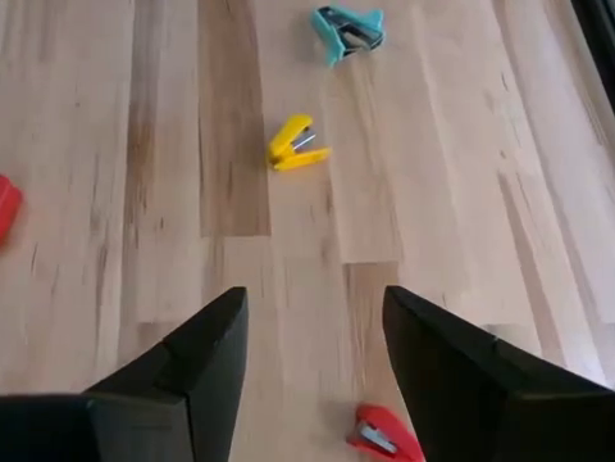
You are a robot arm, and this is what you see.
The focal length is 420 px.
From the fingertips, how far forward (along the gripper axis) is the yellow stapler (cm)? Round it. 17 centimetres
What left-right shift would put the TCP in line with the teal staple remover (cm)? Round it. 4 centimetres right
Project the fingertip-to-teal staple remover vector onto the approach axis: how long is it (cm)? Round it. 26 centimetres
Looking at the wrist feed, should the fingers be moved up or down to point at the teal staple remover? up
